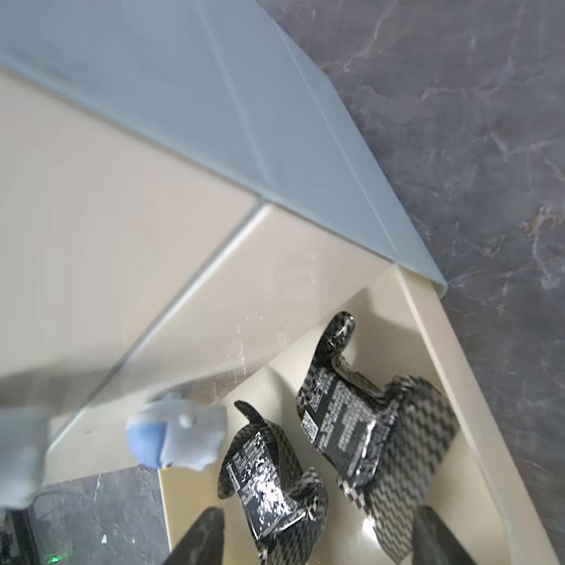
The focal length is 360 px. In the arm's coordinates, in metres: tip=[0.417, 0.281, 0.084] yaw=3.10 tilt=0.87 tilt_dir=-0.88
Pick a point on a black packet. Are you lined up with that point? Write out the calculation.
Black packet: at (283, 497)
Going straight down, the gripper lands at: (411, 473)
Gap right in the image: about -0.063 m
Gap up in the image: about -0.020 m
Image right, in the arm's axes = (cos(yaw), sin(yaw)) = (cos(3.10), sin(3.10)) = (-0.999, 0.042)
Image up, in the arm's axes = (-sin(yaw), cos(yaw)) = (-0.042, -0.999)
Move = gap right * image right + gap up * image up = -0.063 * (-0.999, 0.042) + (-0.020) * (-0.042, -0.999) = (0.064, 0.017) m
Goal = tip + move = (0.417, 0.281) + (0.064, 0.017) = (0.481, 0.298) m
Length of the move = sqrt(0.064^2 + 0.017^2) = 0.066 m
Lined up (within 0.02 m)? 0.066 >= 0.02, so no
